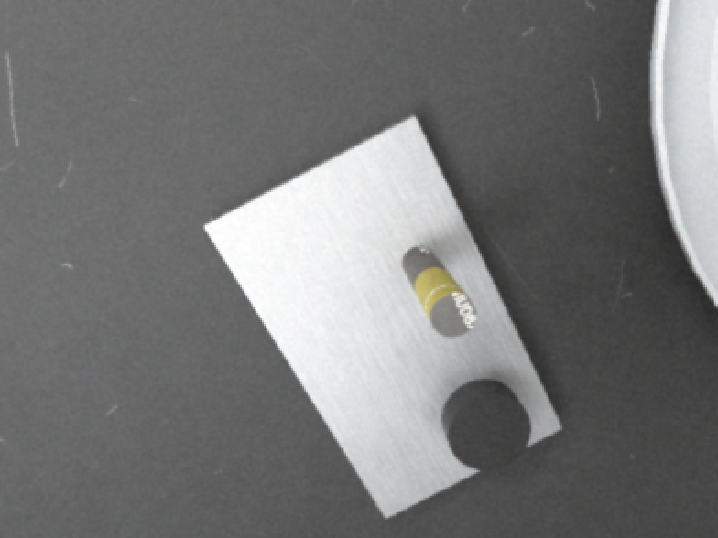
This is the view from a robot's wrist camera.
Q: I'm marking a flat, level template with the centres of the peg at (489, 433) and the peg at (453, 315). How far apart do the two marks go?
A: 6.5 centimeters
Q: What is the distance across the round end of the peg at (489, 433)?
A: 3.1 centimeters
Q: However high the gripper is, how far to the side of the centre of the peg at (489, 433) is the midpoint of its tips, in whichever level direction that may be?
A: 5.0 centimeters
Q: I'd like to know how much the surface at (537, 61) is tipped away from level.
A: 0 degrees
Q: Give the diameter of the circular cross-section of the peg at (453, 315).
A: 1.2 centimeters
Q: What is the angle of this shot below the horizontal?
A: 76 degrees
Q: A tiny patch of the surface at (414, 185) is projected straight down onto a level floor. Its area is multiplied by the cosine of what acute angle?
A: 0 degrees
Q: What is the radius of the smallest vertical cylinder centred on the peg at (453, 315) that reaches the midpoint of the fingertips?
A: 3.5 centimeters
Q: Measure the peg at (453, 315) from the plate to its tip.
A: 5.9 centimeters
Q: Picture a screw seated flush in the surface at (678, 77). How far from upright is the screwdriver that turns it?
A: 30 degrees
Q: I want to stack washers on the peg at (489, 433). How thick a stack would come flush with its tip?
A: 1.3 centimeters
